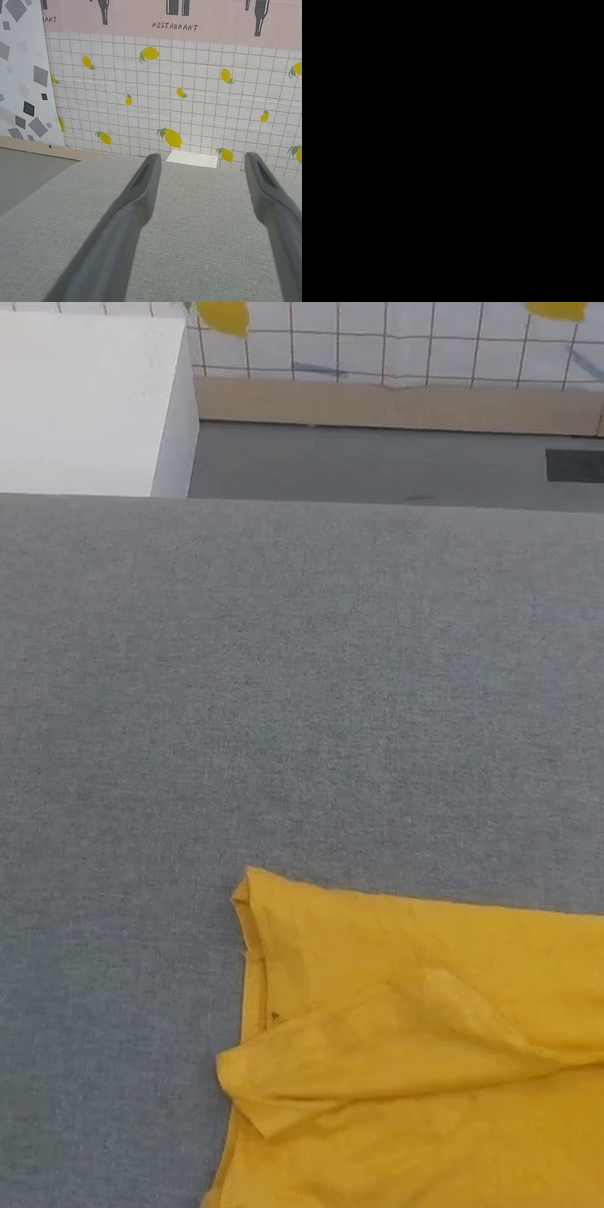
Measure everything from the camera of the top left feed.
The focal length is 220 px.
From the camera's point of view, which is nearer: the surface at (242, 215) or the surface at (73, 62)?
the surface at (242, 215)
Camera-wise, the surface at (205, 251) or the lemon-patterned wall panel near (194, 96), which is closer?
the surface at (205, 251)
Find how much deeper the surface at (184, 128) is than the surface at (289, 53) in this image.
27.1 centimetres
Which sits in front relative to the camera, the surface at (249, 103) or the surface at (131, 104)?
the surface at (249, 103)
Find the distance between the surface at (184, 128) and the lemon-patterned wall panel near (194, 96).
15.6 centimetres
